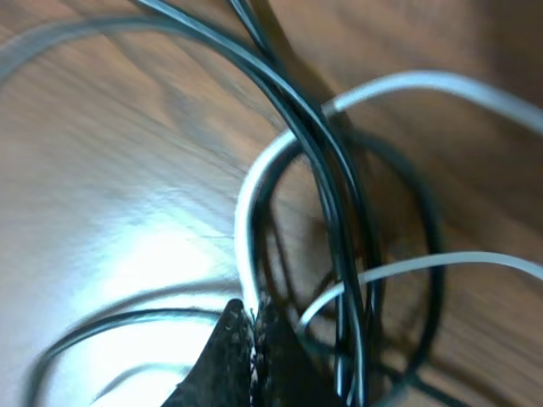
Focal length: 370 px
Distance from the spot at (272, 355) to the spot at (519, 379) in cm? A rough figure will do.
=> 11
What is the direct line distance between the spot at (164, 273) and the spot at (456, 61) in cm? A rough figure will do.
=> 12
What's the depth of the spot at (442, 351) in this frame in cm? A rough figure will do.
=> 13
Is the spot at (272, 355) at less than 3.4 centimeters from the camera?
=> no
